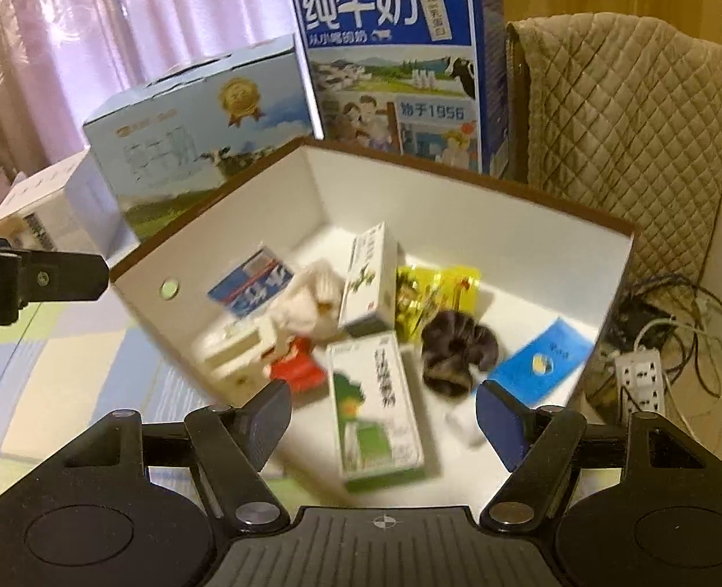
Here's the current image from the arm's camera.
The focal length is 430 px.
**Estimate depth: the taller white carton seen at x=368, y=278. In centimetres, please. Return JSON.**
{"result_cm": 37.3}

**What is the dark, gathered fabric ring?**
It looks like a hair scrunchie.

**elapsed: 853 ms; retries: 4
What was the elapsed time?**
The elapsed time was 853 ms.

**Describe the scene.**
A white open box with a brown rim holds small cartons, packets and other odds and ends, with a black gripper in the foreground. Behind it are large printed cartons, a pinkish curtain and a quilted beige chair cover. A power strip and tangled cables lie to the right.

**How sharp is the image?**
Somewhat soft and blurry.

